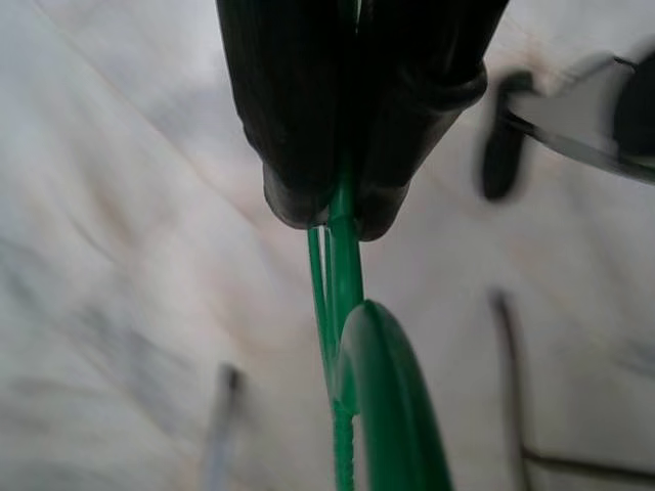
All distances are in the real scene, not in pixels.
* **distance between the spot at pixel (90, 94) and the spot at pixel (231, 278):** 0.352 m
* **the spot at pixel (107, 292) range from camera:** 0.647 m
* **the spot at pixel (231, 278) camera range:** 0.636 m
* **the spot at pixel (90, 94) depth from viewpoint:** 0.607 m
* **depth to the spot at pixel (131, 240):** 0.636 m
